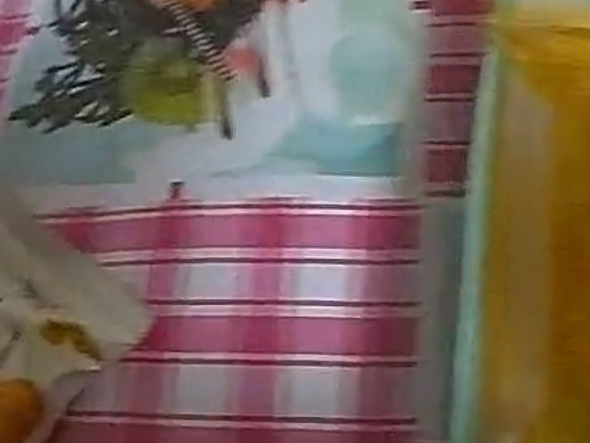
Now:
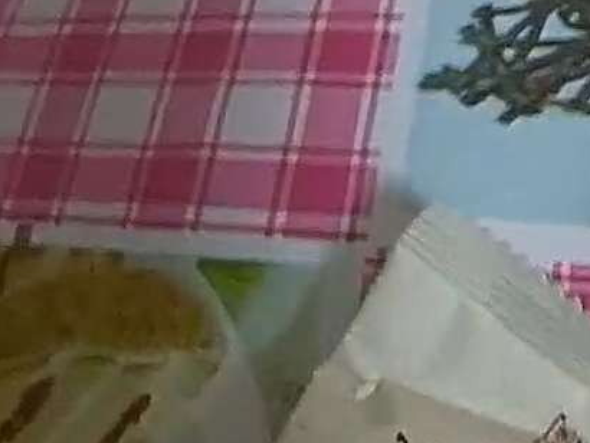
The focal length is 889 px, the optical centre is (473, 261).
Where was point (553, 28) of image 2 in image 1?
[87, 73]
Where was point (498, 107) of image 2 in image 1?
[47, 124]
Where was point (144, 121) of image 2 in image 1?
out of view
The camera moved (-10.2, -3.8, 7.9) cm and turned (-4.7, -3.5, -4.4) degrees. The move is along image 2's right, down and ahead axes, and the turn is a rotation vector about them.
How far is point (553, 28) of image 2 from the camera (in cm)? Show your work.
Match in image 1: (87, 73)
Lens distortion: too large to triangulate
Estimated depth ≈ 14.5 cm
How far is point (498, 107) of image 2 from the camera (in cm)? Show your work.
Match in image 1: (47, 124)
Lens distortion: too large to triangulate
Estimated depth ≈ 14.0 cm
